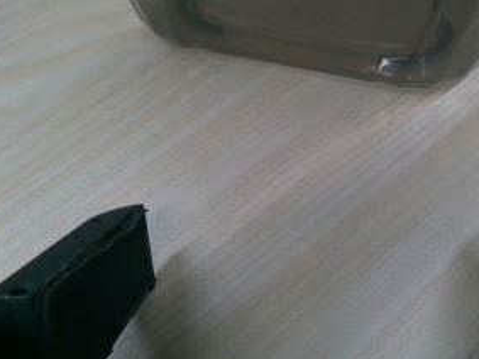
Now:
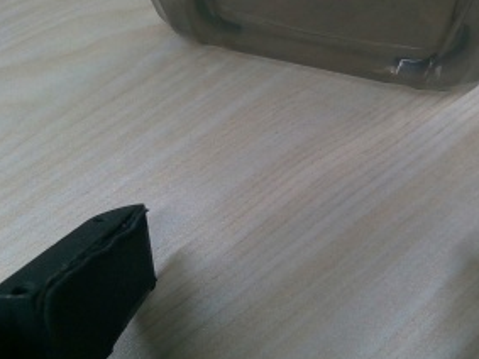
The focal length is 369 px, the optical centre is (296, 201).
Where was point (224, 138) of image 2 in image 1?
[208, 140]
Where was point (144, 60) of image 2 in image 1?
[126, 64]
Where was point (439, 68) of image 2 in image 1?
[421, 66]
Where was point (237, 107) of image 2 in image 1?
[221, 109]
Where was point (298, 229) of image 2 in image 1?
[284, 230]
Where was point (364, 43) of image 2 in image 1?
[347, 42]
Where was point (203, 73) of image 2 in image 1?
[186, 76]
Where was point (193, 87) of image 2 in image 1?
[176, 90]
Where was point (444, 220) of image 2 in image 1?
[429, 217]
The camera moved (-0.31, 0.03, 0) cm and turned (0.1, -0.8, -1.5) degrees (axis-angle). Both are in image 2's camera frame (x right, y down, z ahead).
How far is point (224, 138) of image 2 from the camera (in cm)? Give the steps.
In image 1: (208, 140)
Lens distortion: small
Without the rotation = (208, 140) rotated by (-0.1, 0.8, 1.5) degrees = (215, 139)
Shift in x = 215 - 224 = -9 px, too small to triangulate
Estimated depth ~ 12.1 cm
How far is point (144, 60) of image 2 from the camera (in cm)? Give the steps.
In image 1: (126, 64)
Lens distortion: small
Without the rotation = (126, 64) rotated by (-0.1, 0.8, 1.5) degrees = (136, 61)
Shift in x = 136 - 144 = -8 px, too small to triangulate
Estimated depth ~ 13.5 cm
